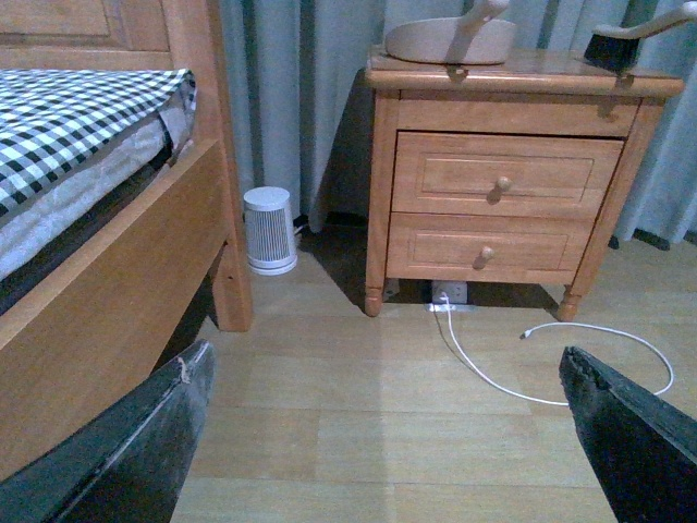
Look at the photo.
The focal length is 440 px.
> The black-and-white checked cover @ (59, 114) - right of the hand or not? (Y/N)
N
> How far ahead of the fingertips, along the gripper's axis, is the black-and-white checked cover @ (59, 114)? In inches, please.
13 in
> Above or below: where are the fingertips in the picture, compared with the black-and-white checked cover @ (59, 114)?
below
